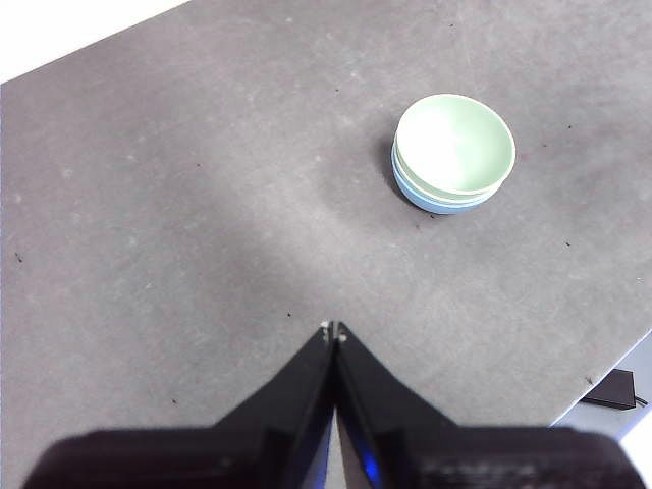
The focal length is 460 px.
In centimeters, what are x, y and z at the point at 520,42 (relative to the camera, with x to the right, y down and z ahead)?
(29.4, -32.0, 73.3)

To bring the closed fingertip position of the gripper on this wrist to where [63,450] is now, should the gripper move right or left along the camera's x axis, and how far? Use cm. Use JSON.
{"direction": "left", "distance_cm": 3.1}

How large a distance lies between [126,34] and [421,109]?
1.559 ft

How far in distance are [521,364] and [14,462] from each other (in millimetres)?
529

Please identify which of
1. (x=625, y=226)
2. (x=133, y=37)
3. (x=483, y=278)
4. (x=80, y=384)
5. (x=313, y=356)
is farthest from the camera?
(x=133, y=37)

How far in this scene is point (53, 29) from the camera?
0.66 m

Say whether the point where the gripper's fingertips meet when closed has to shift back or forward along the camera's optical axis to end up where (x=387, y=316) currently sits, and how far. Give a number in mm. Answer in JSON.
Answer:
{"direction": "forward", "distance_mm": 393}

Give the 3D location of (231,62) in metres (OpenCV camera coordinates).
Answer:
(-0.152, -0.274, 0.696)

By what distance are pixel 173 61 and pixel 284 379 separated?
0.71 meters

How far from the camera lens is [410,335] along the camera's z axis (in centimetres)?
51.7

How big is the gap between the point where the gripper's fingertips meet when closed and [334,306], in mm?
399

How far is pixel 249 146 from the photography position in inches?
24.76

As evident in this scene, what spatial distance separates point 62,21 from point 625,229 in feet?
2.66

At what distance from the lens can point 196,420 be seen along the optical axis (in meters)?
0.47

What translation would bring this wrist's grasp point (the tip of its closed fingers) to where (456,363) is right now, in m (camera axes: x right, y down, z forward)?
(0.135, 0.102, 0.373)

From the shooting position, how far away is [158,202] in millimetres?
587

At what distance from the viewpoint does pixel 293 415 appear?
82 millimetres

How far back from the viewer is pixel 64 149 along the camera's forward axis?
62.0 centimetres

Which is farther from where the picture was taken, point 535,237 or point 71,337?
point 535,237

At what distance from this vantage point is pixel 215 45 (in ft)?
2.33

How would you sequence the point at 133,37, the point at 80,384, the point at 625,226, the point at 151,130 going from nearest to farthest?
the point at 80,384 → the point at 625,226 → the point at 151,130 → the point at 133,37

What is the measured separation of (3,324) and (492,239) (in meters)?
0.57

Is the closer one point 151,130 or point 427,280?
point 427,280

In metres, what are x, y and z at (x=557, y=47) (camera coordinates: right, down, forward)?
(0.352, -0.311, 0.730)

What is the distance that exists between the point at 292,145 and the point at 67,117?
0.32 meters

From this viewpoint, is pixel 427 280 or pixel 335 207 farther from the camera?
pixel 335 207

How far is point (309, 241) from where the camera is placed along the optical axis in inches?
22.27
